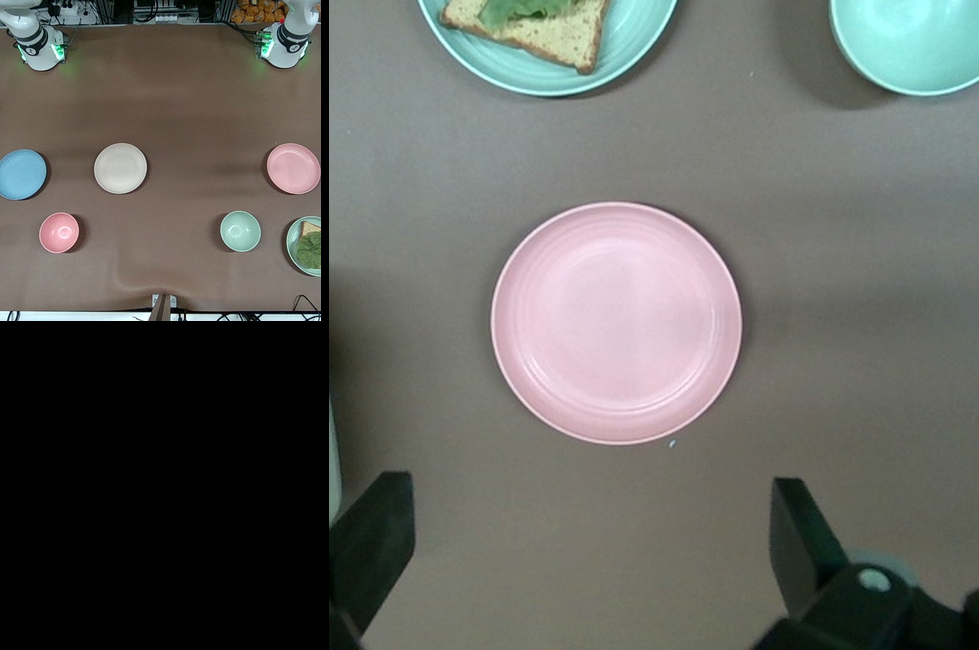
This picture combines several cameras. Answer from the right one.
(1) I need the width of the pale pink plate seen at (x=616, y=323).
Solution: ~20.3 centimetres.
